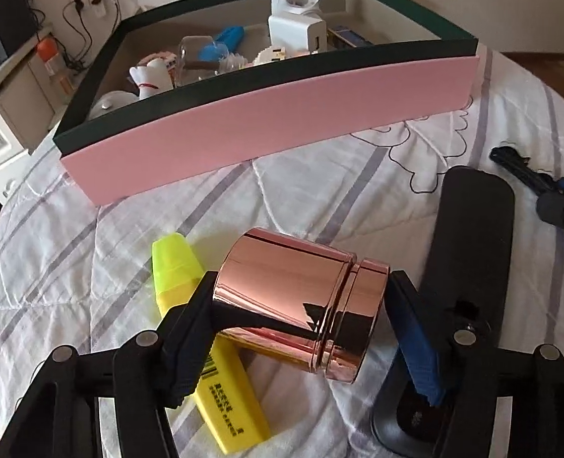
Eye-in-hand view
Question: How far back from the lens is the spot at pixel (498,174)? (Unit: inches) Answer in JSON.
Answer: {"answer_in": 6.1}

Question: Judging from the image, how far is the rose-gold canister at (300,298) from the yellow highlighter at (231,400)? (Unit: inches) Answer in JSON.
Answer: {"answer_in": 2.1}

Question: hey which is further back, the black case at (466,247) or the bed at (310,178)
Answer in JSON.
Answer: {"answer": "bed"}

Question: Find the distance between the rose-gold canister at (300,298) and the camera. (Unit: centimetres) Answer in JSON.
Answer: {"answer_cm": 9.1}

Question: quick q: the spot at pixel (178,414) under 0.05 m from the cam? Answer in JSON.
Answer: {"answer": false}

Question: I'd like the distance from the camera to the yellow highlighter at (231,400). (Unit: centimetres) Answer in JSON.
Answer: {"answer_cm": 10.3}

